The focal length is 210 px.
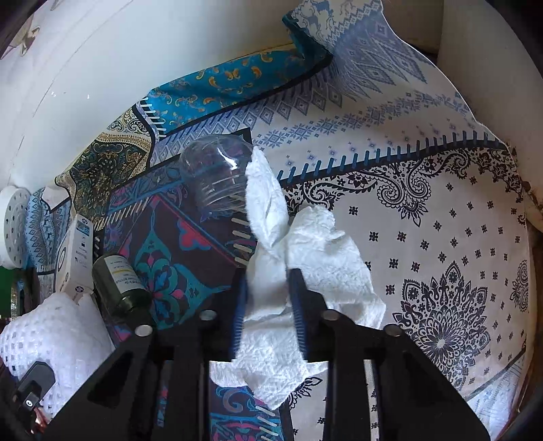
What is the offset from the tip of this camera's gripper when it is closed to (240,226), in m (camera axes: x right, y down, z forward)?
(-0.019, -0.035, 0.020)

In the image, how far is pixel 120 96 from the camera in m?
0.171

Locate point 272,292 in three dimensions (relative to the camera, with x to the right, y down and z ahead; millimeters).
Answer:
(3, 34, 100)

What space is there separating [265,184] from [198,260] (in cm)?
7.8

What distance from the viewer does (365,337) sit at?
0.064m

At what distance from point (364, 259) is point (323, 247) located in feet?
0.108

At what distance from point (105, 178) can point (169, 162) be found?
0.463 feet

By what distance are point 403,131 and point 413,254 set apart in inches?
3.89

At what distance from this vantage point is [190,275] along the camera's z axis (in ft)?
0.483

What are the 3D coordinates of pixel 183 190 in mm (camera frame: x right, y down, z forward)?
(-75, -31, 178)

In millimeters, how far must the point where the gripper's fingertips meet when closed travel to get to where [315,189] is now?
71

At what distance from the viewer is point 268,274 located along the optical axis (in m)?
0.104

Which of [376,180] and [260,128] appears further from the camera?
[260,128]

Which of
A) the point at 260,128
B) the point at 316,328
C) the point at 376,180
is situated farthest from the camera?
the point at 260,128

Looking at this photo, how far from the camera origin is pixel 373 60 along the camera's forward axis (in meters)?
0.076

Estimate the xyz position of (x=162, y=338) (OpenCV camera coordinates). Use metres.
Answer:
(-0.039, 0.043, 0.064)

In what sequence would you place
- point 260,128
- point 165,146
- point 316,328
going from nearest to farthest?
point 316,328 < point 260,128 < point 165,146

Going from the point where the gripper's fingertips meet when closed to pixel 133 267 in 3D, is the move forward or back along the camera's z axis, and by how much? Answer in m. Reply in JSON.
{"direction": "forward", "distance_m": 0.038}

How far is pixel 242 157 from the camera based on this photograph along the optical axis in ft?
0.363

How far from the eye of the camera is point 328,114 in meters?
0.162

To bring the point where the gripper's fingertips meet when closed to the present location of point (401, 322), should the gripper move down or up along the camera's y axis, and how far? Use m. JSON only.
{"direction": "down", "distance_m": 0.023}

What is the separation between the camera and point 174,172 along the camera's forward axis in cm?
18.9

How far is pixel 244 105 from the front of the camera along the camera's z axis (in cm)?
19.6

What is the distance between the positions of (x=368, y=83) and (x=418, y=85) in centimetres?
4.0

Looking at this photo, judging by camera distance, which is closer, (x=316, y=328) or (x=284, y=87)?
(x=316, y=328)

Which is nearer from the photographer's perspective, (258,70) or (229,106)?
(258,70)

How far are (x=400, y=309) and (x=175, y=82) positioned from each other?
278 mm
